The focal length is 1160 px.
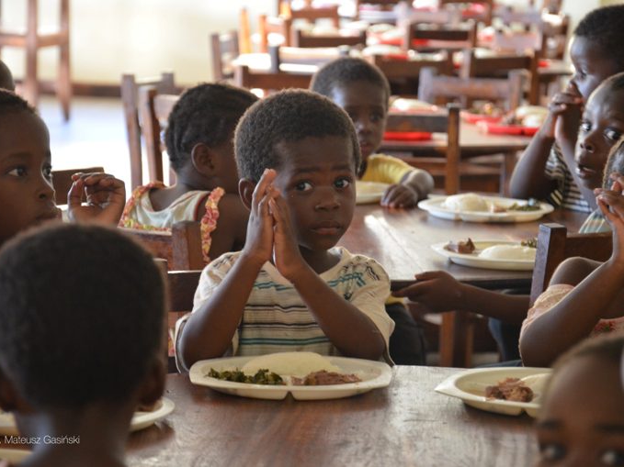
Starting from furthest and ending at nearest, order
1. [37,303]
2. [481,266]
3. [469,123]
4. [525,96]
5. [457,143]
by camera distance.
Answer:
1. [525,96]
2. [469,123]
3. [457,143]
4. [481,266]
5. [37,303]

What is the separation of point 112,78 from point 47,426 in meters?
11.5

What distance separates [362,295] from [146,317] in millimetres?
982

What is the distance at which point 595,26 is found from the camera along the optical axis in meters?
3.38

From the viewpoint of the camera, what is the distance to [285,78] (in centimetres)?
466

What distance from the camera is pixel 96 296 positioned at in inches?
41.9

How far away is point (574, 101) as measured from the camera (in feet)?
11.0

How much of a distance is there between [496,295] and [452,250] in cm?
21

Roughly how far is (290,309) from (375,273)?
184 mm

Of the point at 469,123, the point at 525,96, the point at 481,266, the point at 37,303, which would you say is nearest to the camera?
the point at 37,303

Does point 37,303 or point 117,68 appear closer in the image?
point 37,303

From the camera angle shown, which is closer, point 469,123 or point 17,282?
point 17,282

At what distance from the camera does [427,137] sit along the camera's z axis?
4573 millimetres

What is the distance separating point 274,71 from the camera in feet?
17.1

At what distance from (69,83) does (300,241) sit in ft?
28.8

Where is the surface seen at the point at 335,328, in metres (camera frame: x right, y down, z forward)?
(0.04, 0.16, 1.91)

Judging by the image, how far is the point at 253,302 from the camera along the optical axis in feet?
6.65

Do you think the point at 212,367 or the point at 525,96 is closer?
the point at 212,367

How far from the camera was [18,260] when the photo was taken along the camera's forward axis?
3.57 ft

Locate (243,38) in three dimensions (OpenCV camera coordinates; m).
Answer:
(-0.52, -1.49, 8.83)

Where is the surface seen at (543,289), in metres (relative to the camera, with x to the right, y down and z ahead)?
(0.43, 0.10, 2.17)

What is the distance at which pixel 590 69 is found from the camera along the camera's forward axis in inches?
132

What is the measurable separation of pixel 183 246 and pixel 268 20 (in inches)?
238
